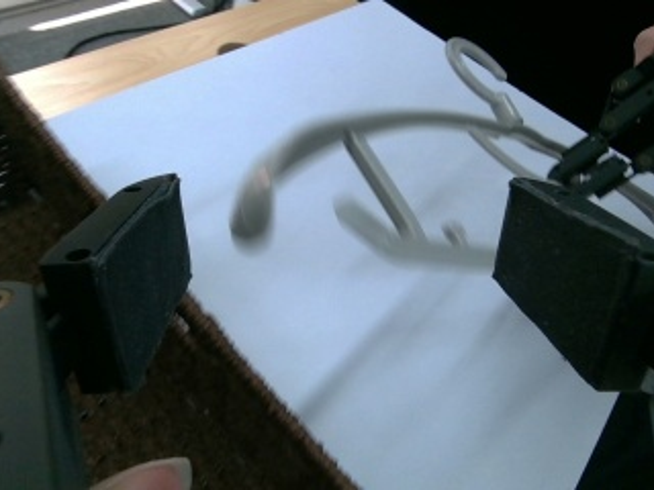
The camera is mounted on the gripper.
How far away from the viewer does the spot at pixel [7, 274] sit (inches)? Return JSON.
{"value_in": 11.5}

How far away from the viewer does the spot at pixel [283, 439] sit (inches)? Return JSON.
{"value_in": 7.0}

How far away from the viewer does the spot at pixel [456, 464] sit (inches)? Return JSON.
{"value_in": 11.3}

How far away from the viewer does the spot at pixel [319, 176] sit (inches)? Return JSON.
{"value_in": 16.4}

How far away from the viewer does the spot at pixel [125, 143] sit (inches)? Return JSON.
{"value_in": 15.3}

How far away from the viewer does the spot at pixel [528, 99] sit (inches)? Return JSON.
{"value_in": 22.4}

